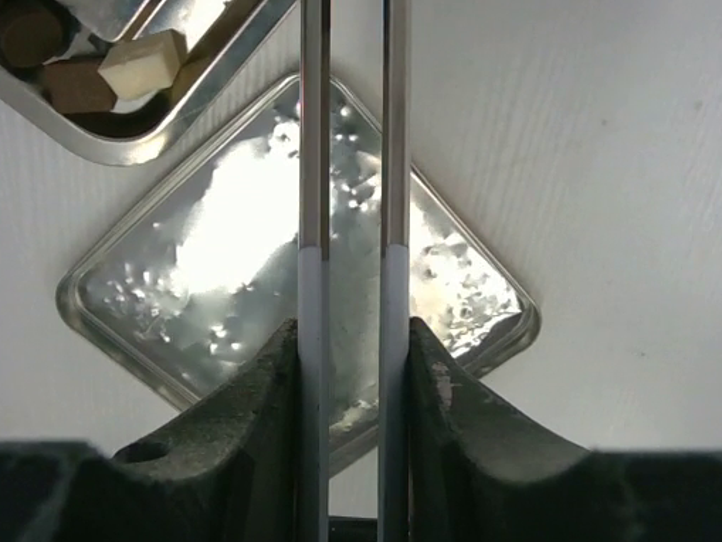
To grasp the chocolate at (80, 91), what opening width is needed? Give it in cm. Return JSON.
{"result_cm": 2.6}
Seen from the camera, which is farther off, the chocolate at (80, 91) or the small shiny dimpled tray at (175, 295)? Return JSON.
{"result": "small shiny dimpled tray"}
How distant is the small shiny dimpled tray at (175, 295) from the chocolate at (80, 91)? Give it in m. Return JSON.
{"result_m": 0.110}
